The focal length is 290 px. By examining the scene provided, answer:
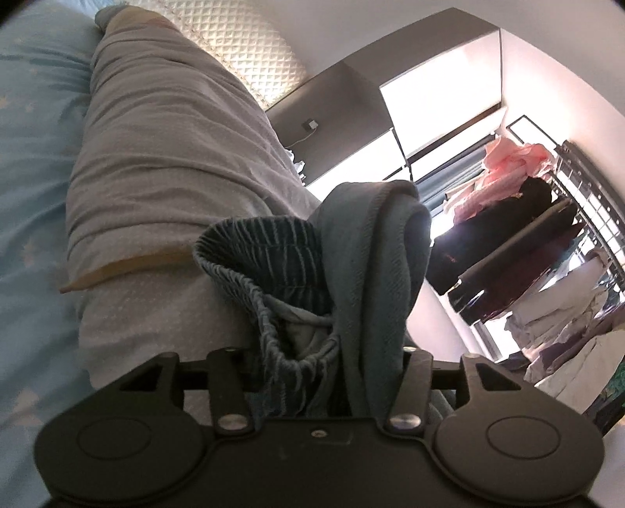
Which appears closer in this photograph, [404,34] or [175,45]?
[175,45]

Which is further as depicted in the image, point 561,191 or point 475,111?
point 475,111

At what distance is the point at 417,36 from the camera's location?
50.71 inches

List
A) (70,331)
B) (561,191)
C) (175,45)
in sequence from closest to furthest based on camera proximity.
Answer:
1. (70,331)
2. (175,45)
3. (561,191)

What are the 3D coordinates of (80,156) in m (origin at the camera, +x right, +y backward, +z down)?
(-0.222, -0.193, -0.102)

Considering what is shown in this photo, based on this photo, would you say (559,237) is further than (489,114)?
No

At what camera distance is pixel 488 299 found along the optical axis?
119.0 cm

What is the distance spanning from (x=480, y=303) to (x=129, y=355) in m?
1.416

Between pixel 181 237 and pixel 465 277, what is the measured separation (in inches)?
45.82

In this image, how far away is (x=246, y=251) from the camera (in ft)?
0.437

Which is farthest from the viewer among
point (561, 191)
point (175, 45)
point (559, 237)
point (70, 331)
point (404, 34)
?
point (404, 34)

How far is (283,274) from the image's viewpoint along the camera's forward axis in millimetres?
133

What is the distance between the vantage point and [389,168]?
185.1 cm

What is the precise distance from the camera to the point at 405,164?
1.865 metres

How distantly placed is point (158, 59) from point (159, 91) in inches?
4.28

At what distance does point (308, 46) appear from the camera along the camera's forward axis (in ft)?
4.471

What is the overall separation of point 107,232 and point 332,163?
1.655 meters

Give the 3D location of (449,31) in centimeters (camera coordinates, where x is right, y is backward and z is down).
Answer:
(78.8, -119.9, -140.2)

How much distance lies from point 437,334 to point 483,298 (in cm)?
79.7

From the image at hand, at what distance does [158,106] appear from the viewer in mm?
200

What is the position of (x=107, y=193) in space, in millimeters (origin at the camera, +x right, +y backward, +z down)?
(-144, -159, -50)

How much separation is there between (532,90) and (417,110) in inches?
35.70

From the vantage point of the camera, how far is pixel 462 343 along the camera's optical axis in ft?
5.915
